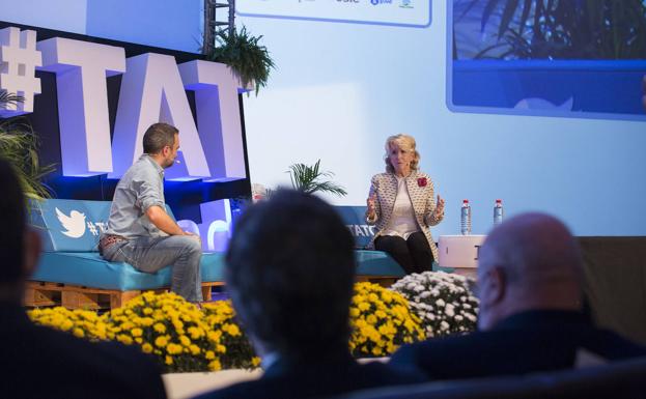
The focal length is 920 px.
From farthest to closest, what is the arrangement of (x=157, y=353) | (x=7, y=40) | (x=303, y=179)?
(x=303, y=179)
(x=7, y=40)
(x=157, y=353)

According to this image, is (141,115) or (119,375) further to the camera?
(141,115)

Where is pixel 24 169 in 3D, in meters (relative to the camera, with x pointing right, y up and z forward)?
(-2.04, 0.21, 6.25)

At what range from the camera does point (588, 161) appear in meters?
8.48

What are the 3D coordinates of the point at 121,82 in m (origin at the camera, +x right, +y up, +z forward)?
(-1.60, 0.93, 7.28)

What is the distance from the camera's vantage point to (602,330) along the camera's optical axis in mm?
1233

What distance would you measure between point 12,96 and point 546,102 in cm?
466

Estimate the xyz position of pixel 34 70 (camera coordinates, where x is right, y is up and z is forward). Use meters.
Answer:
(-2.02, 0.90, 6.41)

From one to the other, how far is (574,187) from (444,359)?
24.8 ft

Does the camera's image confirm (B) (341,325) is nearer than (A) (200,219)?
Yes

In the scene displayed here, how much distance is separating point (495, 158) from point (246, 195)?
227 centimetres

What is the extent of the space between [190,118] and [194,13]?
1.15m

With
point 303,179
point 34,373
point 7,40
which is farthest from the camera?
point 303,179

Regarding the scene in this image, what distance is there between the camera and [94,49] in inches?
270

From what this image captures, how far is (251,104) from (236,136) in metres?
0.37

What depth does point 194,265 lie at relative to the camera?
514 centimetres

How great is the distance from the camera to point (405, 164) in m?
6.20

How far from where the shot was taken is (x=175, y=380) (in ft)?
8.84

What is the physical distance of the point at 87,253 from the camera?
5.91 m

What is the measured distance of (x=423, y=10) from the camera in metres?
7.93

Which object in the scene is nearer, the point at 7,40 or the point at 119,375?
the point at 119,375

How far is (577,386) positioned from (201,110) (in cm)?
719

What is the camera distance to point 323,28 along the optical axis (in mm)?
7773
